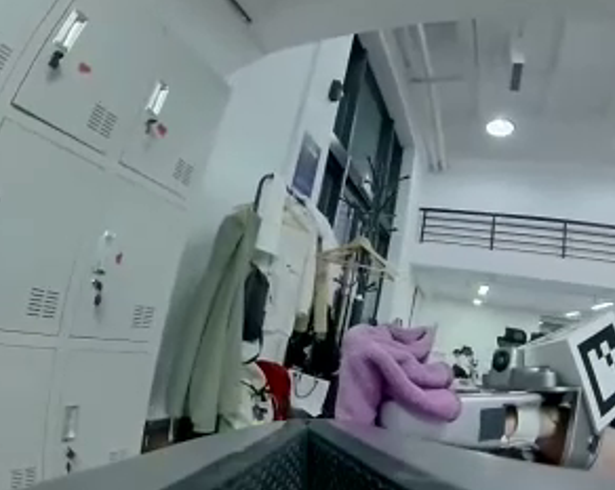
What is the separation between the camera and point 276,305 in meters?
1.71

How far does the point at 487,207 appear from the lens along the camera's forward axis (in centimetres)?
639.4

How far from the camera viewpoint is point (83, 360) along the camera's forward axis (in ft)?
2.27

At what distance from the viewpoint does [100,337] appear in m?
0.74

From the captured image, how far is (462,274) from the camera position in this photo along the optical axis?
6.37 metres

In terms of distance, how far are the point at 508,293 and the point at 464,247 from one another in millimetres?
1403

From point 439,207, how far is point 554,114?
3.01 metres

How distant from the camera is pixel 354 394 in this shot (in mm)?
167

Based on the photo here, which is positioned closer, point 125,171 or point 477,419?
point 477,419

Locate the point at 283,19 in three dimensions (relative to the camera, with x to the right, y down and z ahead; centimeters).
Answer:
(-14.0, -133.5, 167.7)

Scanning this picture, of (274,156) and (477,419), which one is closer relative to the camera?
(477,419)

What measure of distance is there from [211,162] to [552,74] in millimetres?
5192

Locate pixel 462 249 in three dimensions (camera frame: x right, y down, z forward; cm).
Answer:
(331.9, 6.2, 643.4)

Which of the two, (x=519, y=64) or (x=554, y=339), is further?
(x=519, y=64)

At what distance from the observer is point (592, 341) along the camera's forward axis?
166mm

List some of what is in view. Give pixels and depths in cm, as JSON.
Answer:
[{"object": "cloth", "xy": [388, 373], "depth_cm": 16.1}]

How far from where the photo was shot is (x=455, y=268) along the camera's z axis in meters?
6.37

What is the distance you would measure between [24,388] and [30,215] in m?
0.40
